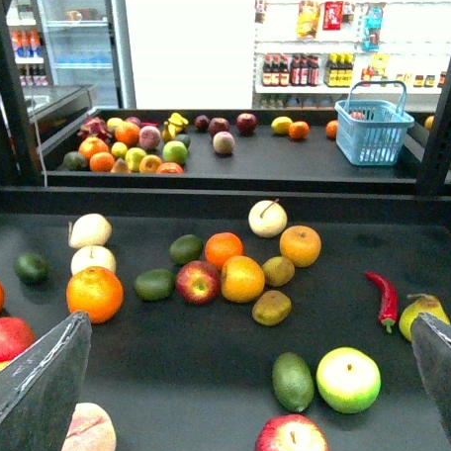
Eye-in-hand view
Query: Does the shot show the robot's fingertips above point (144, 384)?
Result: Yes.
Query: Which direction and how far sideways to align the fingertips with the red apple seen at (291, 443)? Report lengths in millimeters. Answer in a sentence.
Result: Measured sideways from the fingers, the position of the red apple seen at (291, 443) is 73 mm right.
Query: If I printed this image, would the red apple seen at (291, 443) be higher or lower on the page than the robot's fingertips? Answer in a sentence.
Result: The red apple seen at (291, 443) is lower in the image.
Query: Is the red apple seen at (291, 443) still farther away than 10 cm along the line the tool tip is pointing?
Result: yes
